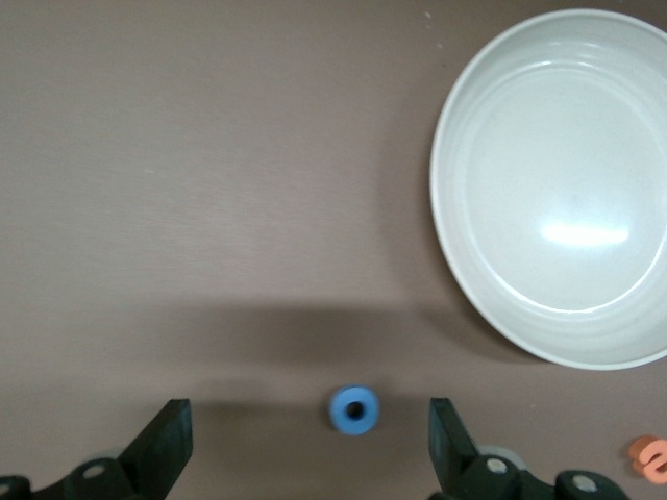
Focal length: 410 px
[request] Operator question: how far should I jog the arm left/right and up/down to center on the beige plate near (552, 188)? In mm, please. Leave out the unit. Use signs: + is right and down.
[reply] (139, -95)
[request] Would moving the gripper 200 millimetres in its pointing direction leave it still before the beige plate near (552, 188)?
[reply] No
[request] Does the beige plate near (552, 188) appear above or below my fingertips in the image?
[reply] Above
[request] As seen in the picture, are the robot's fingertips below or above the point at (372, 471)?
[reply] Above
